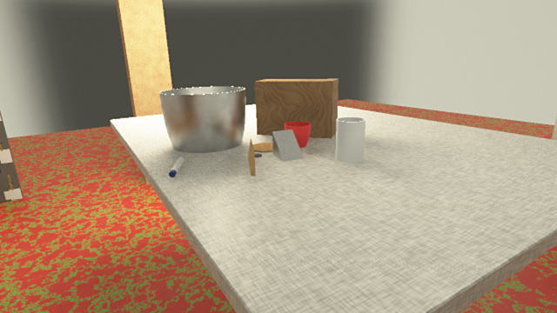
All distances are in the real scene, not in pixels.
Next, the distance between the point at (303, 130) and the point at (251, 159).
0.23 m

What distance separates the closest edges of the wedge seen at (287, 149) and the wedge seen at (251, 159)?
0.06 m

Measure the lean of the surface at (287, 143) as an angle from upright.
48°

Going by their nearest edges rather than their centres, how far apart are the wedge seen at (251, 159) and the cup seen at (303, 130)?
0.13 m

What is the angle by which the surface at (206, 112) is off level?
88°

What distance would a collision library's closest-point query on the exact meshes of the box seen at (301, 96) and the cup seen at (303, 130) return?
0.07 m

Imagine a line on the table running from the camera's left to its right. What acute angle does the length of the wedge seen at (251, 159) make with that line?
82°

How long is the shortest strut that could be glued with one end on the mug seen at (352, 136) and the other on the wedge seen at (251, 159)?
0.21 m

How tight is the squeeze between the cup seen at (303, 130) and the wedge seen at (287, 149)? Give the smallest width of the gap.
0.03 m

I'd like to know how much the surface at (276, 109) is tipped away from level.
90°

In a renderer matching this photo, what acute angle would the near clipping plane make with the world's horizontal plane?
73°

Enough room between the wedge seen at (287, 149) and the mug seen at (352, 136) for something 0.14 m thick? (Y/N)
N

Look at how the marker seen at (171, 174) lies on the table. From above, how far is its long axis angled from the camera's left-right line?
84°

